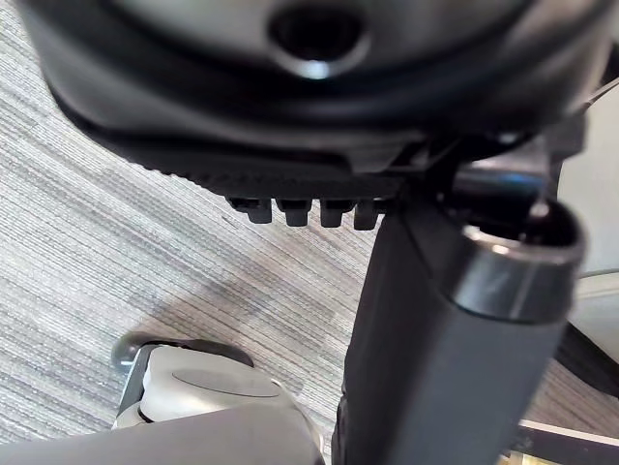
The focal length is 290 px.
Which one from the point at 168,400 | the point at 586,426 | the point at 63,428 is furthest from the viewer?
the point at 586,426

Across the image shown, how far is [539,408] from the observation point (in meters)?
0.646

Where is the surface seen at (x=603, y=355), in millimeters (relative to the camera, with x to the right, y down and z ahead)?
(690, 265, 692)

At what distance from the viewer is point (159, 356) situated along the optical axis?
0.304 m

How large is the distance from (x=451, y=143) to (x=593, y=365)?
99.9 centimetres

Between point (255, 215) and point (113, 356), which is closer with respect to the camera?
point (255, 215)

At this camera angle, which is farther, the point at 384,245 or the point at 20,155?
the point at 20,155

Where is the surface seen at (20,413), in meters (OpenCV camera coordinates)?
(-0.375, 0.208, 0.347)

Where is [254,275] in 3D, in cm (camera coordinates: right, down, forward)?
(-11.0, 4.7, 47.4)

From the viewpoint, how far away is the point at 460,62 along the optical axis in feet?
0.125

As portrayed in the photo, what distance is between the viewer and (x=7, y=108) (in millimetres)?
386

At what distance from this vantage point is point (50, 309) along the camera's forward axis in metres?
0.377

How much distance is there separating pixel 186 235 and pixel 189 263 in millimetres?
43

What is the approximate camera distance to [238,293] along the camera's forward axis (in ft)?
1.509

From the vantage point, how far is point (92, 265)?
0.400 m

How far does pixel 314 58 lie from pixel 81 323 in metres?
0.489

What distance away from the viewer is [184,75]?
0.042 meters

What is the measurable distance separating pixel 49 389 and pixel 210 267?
247 millimetres

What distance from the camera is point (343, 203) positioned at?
0.107 m

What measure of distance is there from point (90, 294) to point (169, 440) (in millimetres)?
399

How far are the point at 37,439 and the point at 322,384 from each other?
1.259 feet

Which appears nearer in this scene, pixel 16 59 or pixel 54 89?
pixel 54 89

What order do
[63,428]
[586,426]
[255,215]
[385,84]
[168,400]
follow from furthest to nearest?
1. [586,426]
2. [63,428]
3. [168,400]
4. [255,215]
5. [385,84]
